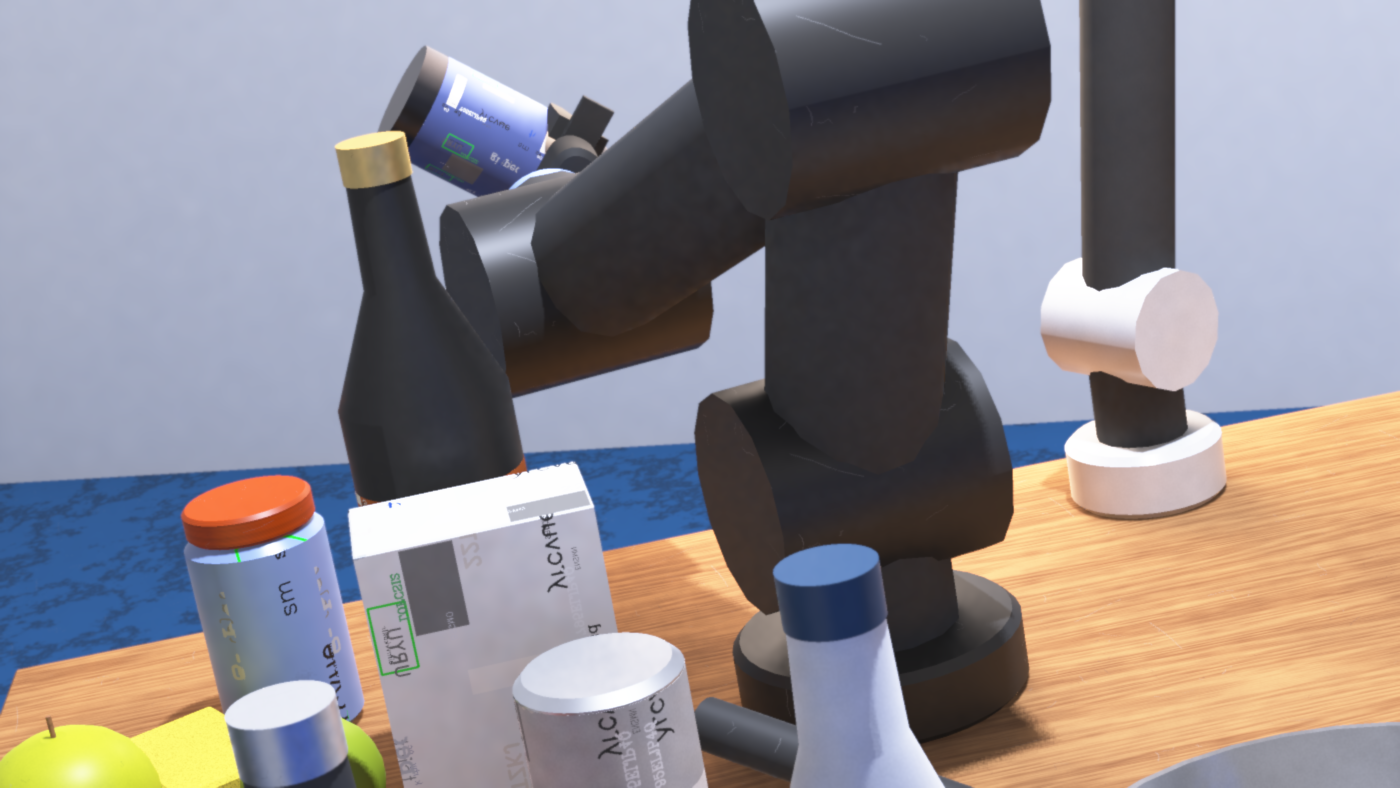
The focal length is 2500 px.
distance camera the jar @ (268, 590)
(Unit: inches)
46.7
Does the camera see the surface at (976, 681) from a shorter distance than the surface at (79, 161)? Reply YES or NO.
YES
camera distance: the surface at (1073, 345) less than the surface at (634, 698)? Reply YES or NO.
NO
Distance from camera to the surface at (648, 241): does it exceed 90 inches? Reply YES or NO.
NO
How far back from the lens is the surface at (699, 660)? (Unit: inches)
48.8
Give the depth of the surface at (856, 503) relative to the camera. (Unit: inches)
42.7
